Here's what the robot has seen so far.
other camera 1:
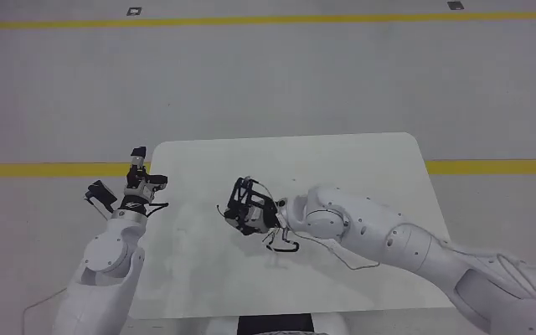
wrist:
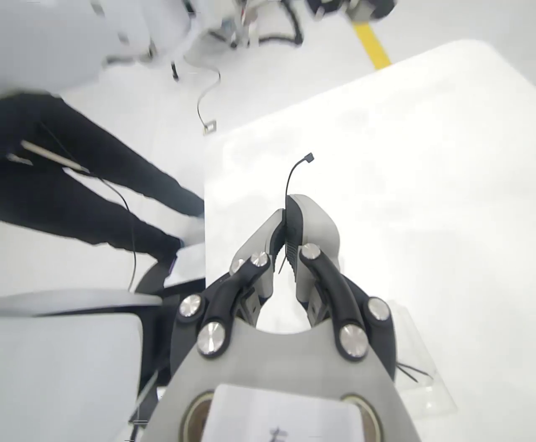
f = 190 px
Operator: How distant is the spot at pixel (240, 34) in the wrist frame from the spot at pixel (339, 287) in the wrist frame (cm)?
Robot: I get 225.4 centimeters.
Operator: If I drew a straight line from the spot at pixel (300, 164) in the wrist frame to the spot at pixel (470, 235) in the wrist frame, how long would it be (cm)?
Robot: They're about 27.1 centimeters apart.
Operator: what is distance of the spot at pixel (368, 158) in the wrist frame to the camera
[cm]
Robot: The spot at pixel (368, 158) in the wrist frame sits about 32.6 centimeters away.
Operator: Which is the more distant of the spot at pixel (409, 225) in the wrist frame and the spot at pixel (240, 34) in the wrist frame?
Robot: Probably the spot at pixel (240, 34) in the wrist frame.
